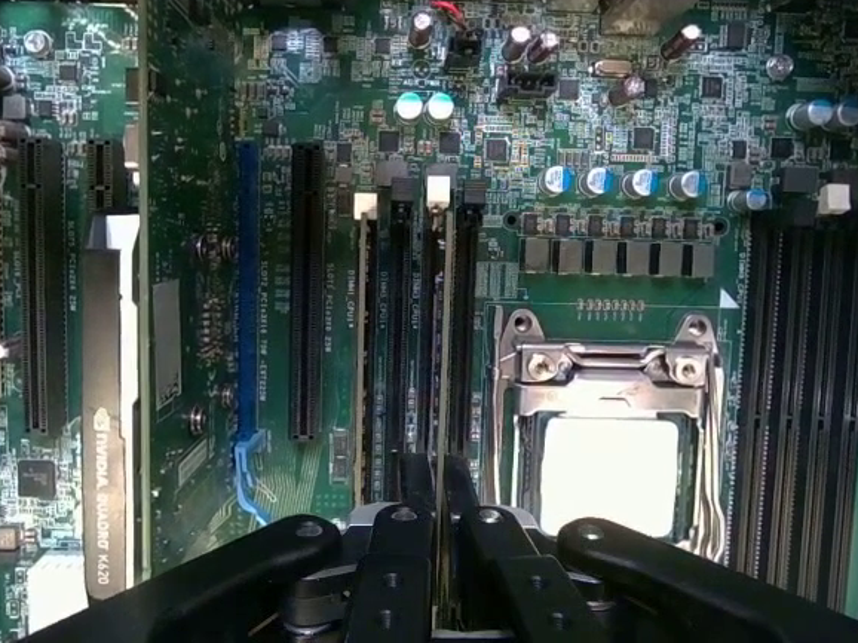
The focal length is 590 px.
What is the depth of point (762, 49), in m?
0.18
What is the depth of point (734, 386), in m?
0.19
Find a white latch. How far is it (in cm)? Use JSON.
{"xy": [435, 190], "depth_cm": 16.4}
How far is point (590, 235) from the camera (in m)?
0.18
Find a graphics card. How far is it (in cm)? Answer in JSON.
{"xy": [110, 422], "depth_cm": 11.6}
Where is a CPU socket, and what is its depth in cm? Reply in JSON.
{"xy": [606, 422], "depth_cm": 18.1}
